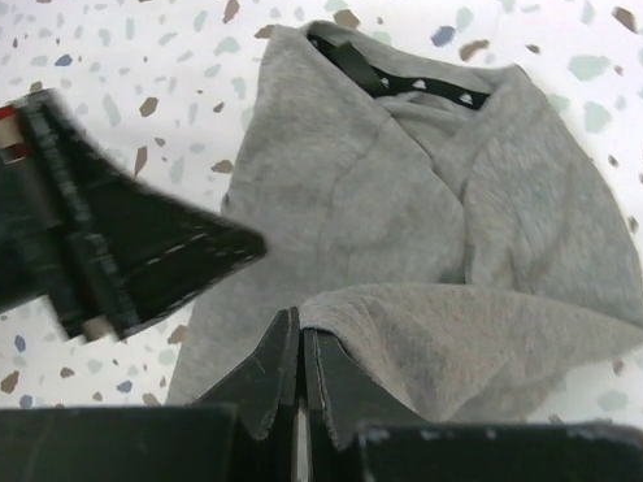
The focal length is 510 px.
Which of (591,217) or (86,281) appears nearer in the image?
(86,281)

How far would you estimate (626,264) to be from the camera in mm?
284

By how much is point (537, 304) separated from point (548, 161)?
0.092m

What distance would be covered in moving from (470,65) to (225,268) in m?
0.214

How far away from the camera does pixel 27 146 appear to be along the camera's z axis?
0.601ft

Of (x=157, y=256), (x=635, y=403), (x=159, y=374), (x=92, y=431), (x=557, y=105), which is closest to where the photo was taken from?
(x=92, y=431)

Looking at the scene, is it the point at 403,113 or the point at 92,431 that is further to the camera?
the point at 403,113

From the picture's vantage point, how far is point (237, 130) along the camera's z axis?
39.2 cm

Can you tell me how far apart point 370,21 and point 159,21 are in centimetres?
18.3

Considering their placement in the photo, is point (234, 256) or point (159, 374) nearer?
point (234, 256)

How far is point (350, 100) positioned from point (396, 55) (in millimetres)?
42

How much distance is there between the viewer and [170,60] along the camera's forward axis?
419mm

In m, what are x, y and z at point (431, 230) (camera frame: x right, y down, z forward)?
(0.066, -0.006, 0.311)

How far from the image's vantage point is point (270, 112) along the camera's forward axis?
35.5 centimetres

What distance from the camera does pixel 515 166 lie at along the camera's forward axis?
308 mm

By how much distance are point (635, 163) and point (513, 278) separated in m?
0.098

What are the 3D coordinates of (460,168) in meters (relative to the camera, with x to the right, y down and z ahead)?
(0.086, -0.045, 0.323)

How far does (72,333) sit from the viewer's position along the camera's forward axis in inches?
7.60

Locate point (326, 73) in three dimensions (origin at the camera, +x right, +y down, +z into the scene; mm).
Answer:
(3, -113, 350)

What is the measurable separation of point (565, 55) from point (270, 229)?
21.7 cm

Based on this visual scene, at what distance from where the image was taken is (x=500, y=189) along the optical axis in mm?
310

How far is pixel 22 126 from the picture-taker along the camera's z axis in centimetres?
18.0

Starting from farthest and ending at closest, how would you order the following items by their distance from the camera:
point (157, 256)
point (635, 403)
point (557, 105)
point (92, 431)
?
point (557, 105) > point (635, 403) > point (157, 256) > point (92, 431)
